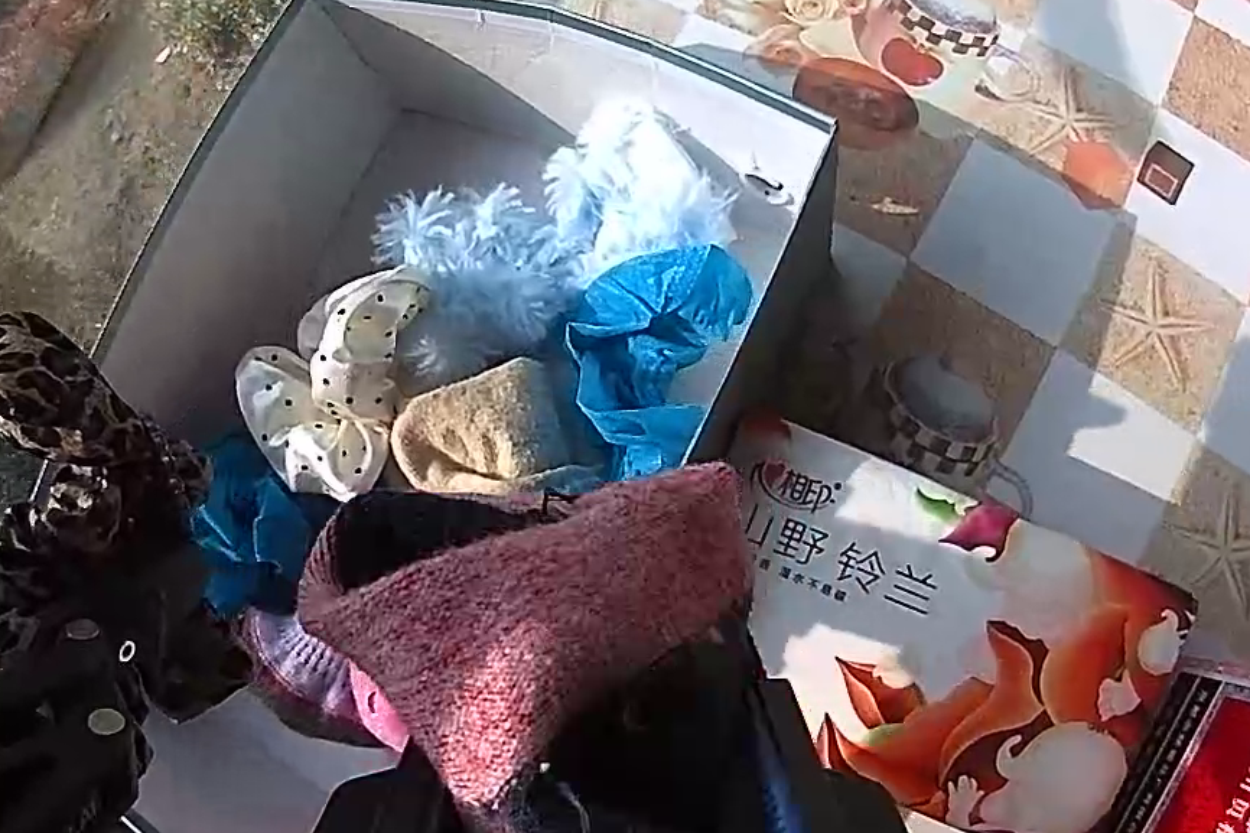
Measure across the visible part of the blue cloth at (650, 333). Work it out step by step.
Real size: about 6.8 cm
Endpoints: (605, 441), (687, 247)
Size in the image = sqrt((687 - 605)^2 + (441 - 247)^2) = 211 px
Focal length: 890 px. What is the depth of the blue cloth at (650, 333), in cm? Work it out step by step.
Distance = focal length * real size / size in the image = 890 * 6.8 / 211 = 28.7 cm
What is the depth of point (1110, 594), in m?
0.23
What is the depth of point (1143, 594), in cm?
22.7
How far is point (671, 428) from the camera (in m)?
0.28
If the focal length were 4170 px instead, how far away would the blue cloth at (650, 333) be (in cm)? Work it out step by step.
Distance = focal length * real size / size in the image = 4170 * 6.8 / 211 = 134.4 cm
